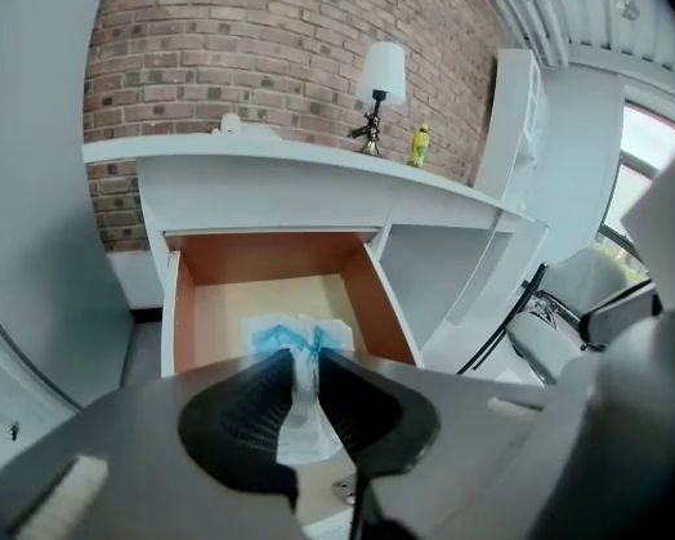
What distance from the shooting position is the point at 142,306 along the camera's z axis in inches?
23.94

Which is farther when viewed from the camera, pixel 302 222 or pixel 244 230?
pixel 302 222

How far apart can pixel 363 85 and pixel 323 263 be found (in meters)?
0.543

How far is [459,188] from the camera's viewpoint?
9.57 inches

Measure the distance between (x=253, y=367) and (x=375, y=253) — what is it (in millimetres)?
281

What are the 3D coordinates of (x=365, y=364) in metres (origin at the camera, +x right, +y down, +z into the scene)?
(0.013, 0.041, 0.082)

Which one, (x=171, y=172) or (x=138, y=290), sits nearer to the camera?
(x=171, y=172)

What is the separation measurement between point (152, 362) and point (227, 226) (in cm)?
85.1

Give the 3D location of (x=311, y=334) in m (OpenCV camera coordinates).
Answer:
(-0.014, 0.036, 0.104)

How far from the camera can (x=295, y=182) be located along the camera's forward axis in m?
0.189

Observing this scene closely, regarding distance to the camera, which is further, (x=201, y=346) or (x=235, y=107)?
(x=235, y=107)

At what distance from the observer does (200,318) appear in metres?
0.246

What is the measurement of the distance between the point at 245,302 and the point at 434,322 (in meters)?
0.778

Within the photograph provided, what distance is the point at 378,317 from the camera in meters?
0.306

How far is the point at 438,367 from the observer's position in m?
0.894

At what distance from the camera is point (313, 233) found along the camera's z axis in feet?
0.851

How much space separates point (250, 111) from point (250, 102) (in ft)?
0.102

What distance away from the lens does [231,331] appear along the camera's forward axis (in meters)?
0.258

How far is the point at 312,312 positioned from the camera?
1.084 ft

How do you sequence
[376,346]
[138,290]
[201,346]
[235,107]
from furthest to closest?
[138,290]
[235,107]
[376,346]
[201,346]

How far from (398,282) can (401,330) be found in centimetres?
73.4

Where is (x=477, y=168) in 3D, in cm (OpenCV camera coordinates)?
(118.1, -80.5, 134.7)

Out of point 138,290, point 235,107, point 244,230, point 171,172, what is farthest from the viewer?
point 138,290
